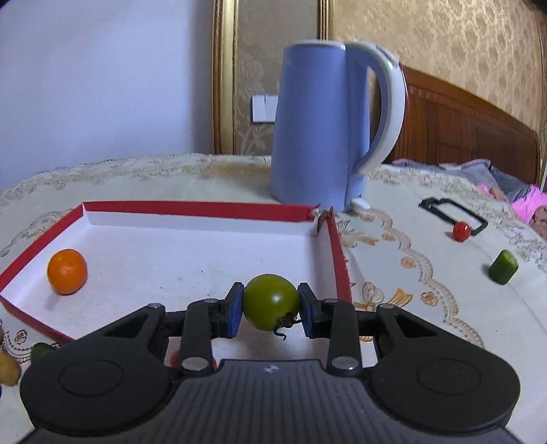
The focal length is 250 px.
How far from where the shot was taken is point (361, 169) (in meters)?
0.301

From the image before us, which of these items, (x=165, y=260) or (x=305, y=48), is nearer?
(x=165, y=260)

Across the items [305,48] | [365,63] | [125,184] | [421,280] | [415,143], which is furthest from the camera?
[415,143]

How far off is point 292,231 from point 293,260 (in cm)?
4.2

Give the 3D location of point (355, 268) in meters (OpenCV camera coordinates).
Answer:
(0.081, 0.039, 0.234)

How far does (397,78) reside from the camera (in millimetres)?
220

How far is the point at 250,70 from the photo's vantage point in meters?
0.717

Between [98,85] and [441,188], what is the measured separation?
113.7cm

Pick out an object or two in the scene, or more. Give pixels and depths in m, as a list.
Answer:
- orange (67,272): 0.173 m
- red cherry tomato (462,231): 0.273 m
- red box (191,207): 0.275 m
- small green tomato (270,302): 0.121 m
- blue kettle (325,130): 0.294 m

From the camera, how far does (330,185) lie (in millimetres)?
323

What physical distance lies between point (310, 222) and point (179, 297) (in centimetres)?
15.3

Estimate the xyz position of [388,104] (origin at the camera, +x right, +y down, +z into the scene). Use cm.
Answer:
(12.8, -13.4, 23.4)

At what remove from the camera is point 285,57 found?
292 mm

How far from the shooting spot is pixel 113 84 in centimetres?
70.6

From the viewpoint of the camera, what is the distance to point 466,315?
0.564 feet

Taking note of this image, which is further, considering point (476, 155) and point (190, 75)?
point (476, 155)

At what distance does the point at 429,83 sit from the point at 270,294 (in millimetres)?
1177

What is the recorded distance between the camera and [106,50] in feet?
2.066
